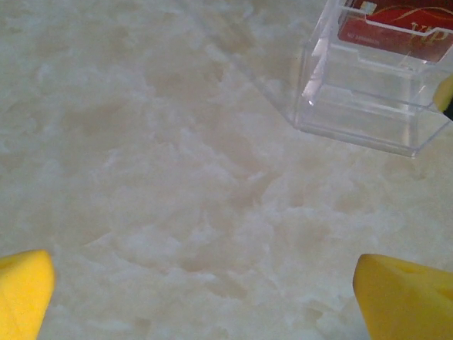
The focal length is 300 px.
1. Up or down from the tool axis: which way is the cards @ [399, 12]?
up
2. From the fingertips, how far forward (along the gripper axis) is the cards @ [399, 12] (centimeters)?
18.8 centimeters
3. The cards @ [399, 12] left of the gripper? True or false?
false
